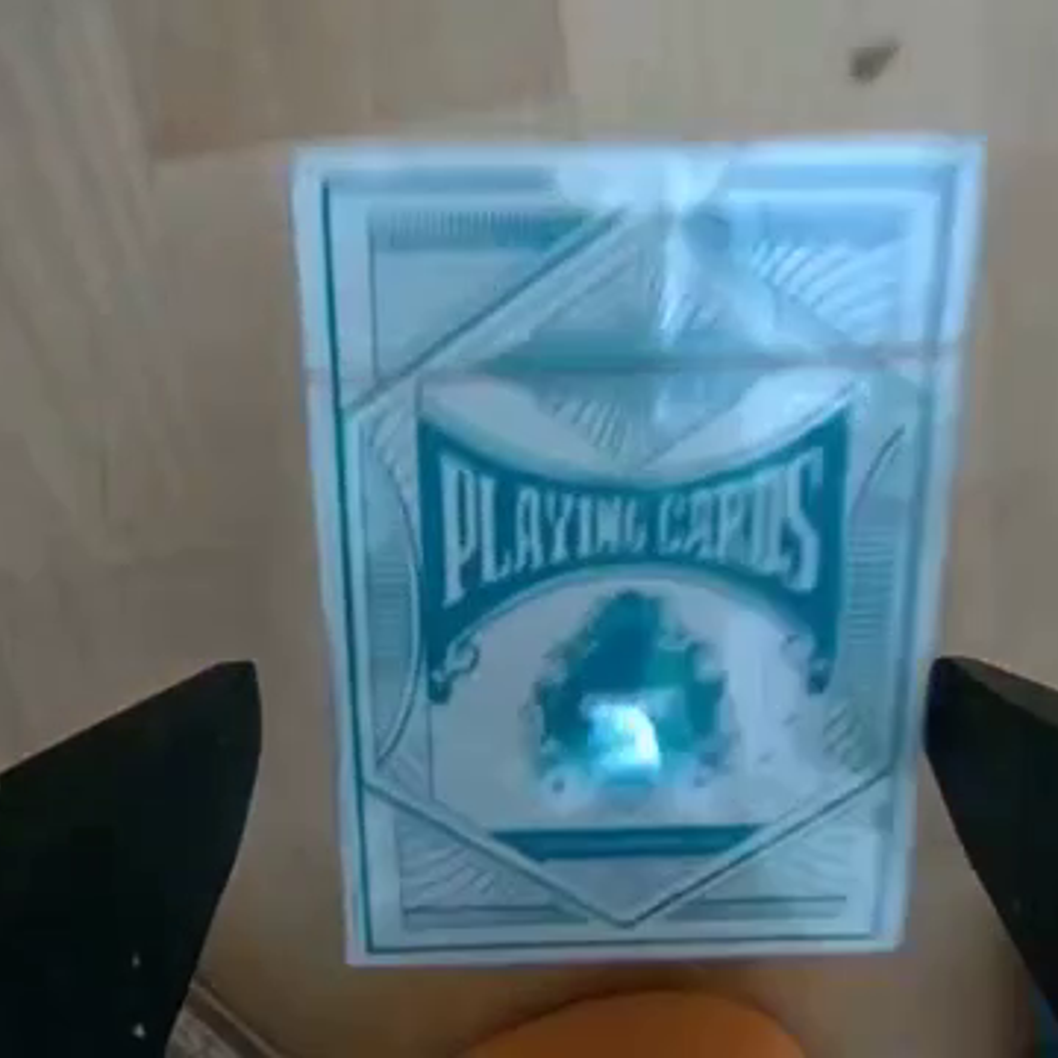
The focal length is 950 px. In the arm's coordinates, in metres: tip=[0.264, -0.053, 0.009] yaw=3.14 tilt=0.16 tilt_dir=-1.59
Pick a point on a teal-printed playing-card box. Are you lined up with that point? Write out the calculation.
Teal-printed playing-card box: pixel (633, 551)
Spot straight below the gripper: (590, 695)
Error right in the picture ≈ 0.003 m
Error up in the picture ≈ 0.019 m
Picture right, in the arm's axes = (cos(yaw), sin(yaw)) = (cos(3.14), sin(3.14)) = (-1.000, 0.002)
Picture up, in the arm's axes = (-sin(yaw), cos(yaw)) = (-0.002, -1.000)
Move = error right × picture right + error up × picture up = 0.003 × (-1.000, 0.002) + 0.019 × (-0.002, -1.000) = (-0.003, -0.019) m
Goal = tip + move = (0.264, -0.053) + (-0.003, -0.019) = (0.261, -0.072) m
Length of the move = √((-0.003)² + (-0.019)²) = 0.019 m
Lined up (within 0.02 m)? 0.019 < 0.02, so yes
